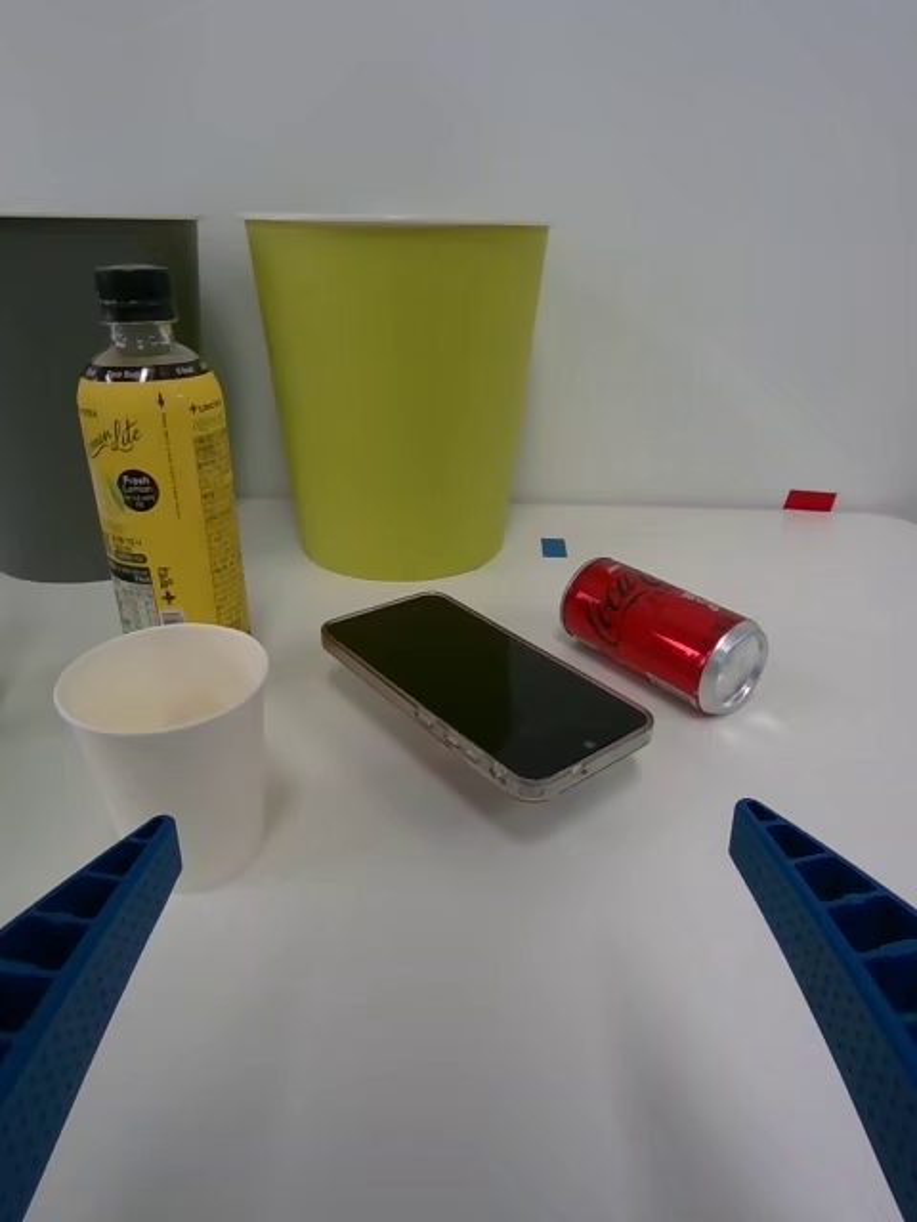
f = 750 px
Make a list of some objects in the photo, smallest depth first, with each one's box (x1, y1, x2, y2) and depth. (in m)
white paper cup: [53, 624, 269, 890]; 0.298 m
smartphone: [321, 594, 653, 800]; 0.317 m
yellow bottle: [78, 265, 248, 632]; 0.320 m
red soda can: [562, 558, 768, 714]; 0.366 m
dark gray bin: [0, 216, 201, 582]; 0.428 m
yellow-green bin: [246, 216, 548, 580]; 0.448 m

